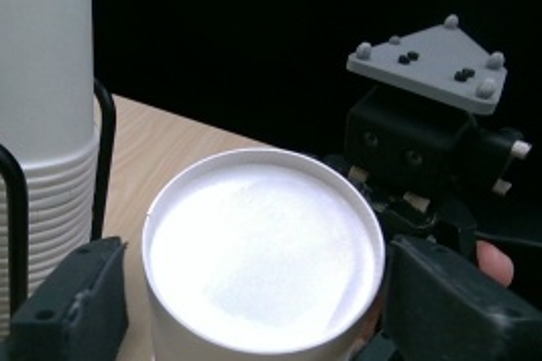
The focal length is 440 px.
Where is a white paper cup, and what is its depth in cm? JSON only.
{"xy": [263, 253], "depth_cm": 10.0}
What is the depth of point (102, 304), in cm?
8.2
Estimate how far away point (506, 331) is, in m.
0.064
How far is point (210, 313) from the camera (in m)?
0.093
